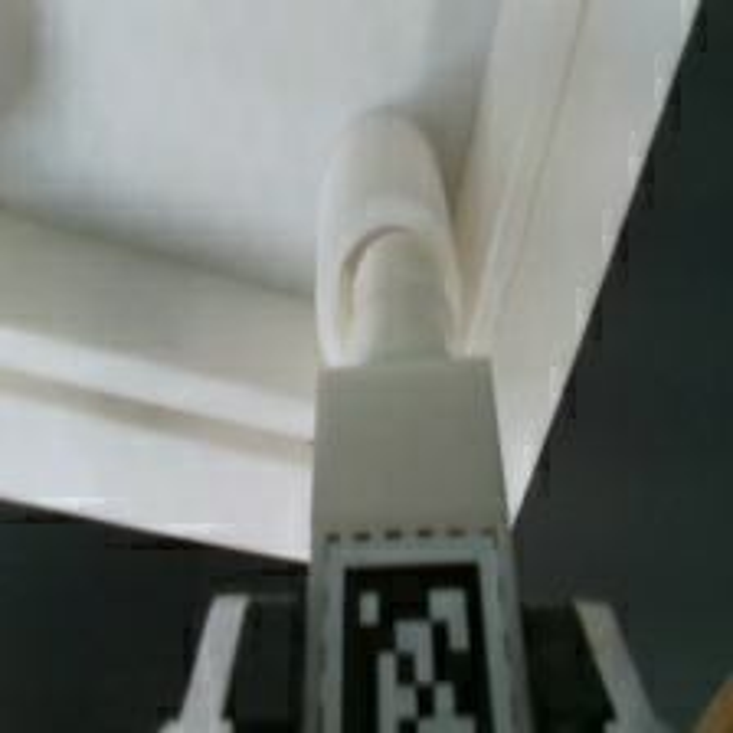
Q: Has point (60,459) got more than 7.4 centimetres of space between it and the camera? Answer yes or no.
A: yes
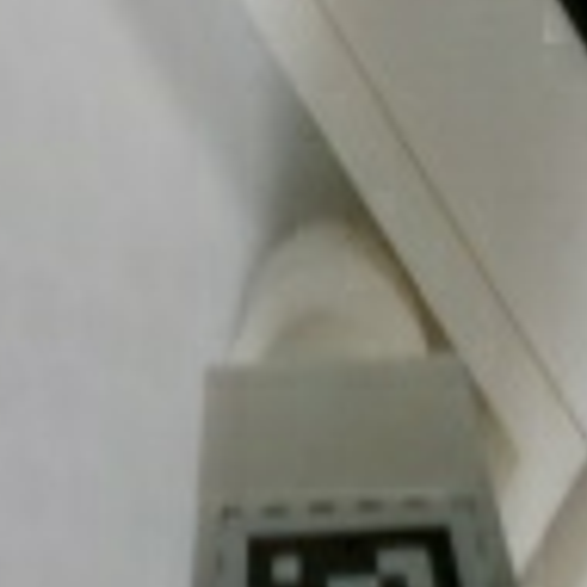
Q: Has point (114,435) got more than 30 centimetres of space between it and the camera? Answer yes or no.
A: no
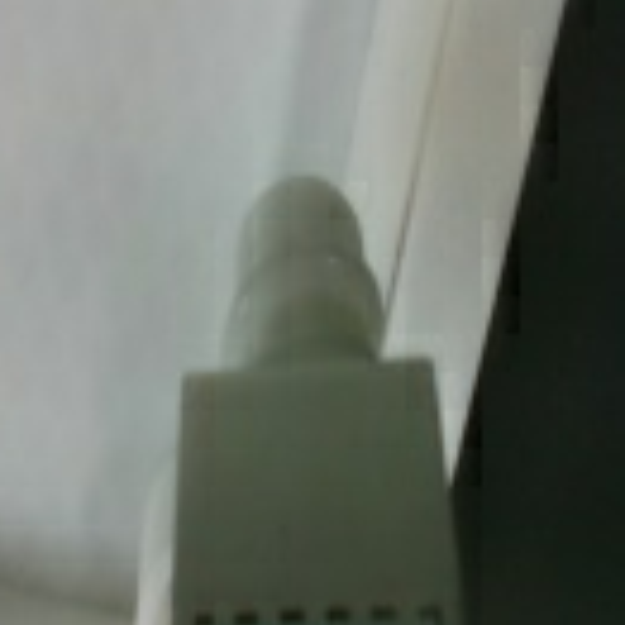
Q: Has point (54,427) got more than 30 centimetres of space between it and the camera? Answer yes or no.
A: no
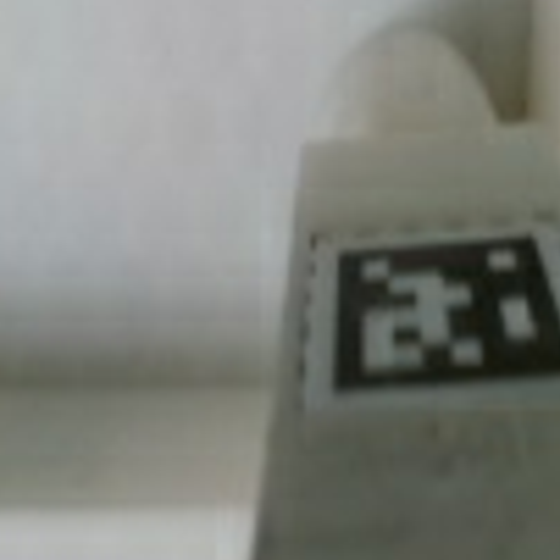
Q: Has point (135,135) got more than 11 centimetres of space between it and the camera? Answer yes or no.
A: yes
